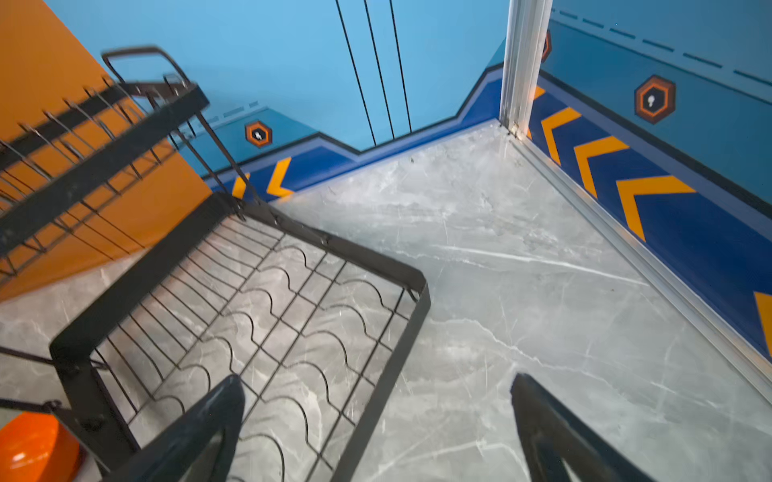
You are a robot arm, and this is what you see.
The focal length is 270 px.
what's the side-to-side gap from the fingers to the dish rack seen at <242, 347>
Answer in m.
0.178 left
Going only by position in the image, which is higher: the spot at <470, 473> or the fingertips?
the fingertips
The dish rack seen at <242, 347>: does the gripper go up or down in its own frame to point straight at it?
down
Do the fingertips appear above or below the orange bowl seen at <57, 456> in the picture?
above
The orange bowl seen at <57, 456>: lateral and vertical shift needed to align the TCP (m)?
0.332 left, then 0.227 down
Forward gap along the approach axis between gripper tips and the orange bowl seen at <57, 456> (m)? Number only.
0.089
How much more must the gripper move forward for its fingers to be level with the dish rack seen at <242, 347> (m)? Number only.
0.190
